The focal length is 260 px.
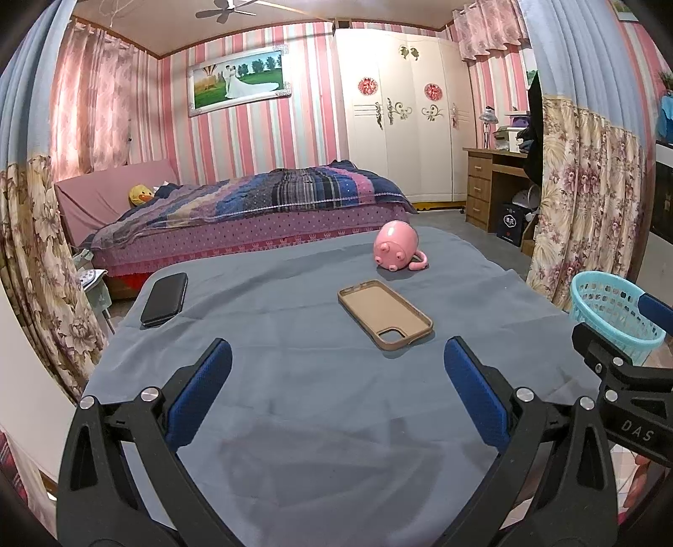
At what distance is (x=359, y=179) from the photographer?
1.371m

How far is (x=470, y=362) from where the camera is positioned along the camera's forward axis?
8.5 cm

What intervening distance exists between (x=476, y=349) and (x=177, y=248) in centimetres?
146.7

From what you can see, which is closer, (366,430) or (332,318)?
(366,430)

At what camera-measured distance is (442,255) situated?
49.2 centimetres

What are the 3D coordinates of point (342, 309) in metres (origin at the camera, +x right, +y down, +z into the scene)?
(0.008, 0.058, 0.366)

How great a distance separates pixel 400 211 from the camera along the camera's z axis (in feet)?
4.342

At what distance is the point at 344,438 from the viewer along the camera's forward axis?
0.190 metres

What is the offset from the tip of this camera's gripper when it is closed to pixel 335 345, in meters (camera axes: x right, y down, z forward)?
(0.000, 0.057, 0.170)

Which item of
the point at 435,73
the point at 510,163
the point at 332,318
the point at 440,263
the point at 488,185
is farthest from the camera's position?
the point at 435,73

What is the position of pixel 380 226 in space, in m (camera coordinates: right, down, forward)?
(0.236, -0.221, 1.366)

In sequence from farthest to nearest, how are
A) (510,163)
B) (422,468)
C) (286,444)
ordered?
(510,163), (286,444), (422,468)

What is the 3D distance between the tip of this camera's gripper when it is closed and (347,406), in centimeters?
13.1

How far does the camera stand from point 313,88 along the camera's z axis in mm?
2631

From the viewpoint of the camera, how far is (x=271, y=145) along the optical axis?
2.887 m

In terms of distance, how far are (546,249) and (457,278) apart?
709mm

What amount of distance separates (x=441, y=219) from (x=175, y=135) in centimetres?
339.4

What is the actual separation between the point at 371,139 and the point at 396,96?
1.888 feet

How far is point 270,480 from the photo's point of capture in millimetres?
152

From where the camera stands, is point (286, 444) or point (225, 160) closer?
point (286, 444)

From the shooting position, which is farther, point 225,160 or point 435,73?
point 225,160

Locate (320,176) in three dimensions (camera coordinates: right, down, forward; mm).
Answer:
(-103, -586, 1597)

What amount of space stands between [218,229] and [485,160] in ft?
6.945

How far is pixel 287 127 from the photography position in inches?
110.99

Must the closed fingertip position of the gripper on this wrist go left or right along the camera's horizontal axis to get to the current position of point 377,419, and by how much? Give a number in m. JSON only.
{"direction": "right", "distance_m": 0.038}

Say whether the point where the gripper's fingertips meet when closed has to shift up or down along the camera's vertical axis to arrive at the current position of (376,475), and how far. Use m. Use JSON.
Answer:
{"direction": "down", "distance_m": 0.128}

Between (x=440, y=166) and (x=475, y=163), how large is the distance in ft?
2.150
